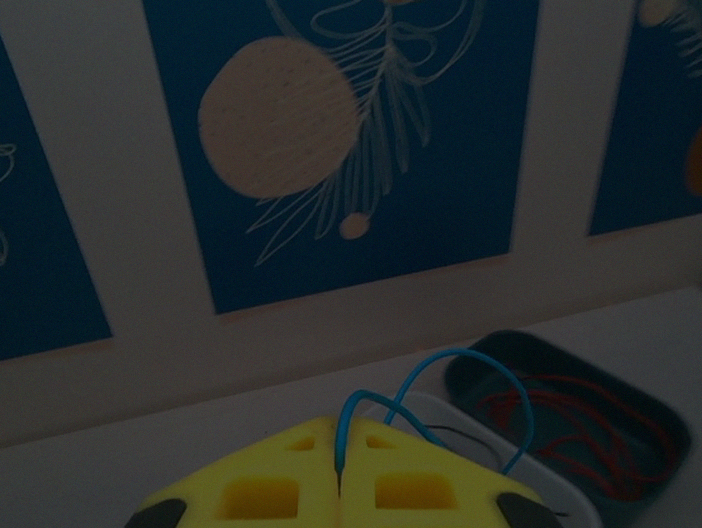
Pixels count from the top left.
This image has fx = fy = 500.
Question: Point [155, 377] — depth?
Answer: ~25.3 in

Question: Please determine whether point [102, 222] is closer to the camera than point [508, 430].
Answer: yes

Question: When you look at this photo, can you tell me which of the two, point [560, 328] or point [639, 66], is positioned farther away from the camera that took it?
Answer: point [560, 328]

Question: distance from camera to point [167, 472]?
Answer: ~22.7 in

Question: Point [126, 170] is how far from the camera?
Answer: ~20.0 in

